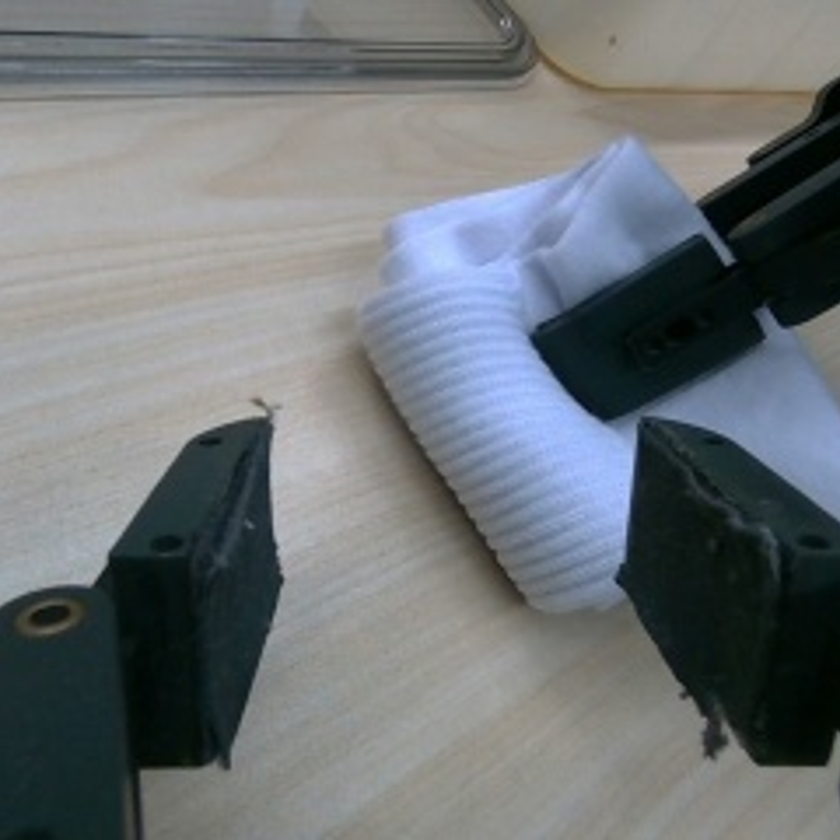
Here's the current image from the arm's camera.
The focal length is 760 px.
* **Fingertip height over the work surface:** 3.8 cm
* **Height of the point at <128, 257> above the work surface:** 0.0 cm
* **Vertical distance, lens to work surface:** 12.5 cm
